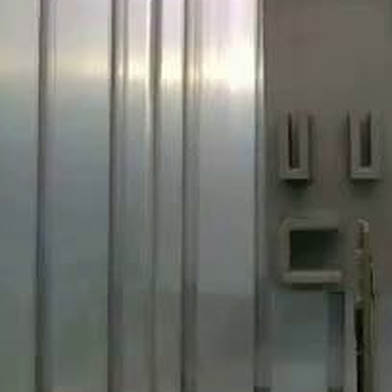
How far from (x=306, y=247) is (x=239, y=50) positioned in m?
0.11

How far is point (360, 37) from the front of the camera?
15.53 inches

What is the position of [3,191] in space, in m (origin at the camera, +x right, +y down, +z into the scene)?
(-0.103, -0.003, 0.437)

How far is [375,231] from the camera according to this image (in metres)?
0.39

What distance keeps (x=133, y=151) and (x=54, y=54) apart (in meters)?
0.07

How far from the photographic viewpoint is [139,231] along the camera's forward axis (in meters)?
0.42

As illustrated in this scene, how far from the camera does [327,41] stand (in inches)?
15.67

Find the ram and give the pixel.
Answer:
(366, 327)

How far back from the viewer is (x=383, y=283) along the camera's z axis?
38.8cm

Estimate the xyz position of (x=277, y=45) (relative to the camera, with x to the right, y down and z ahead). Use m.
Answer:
(0.044, -0.080, 0.403)

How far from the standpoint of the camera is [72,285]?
42.9 cm

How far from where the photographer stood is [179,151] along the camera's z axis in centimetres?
41.9

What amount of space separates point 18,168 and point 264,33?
0.501ft

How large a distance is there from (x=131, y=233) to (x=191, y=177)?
0.145ft

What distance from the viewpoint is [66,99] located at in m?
0.43
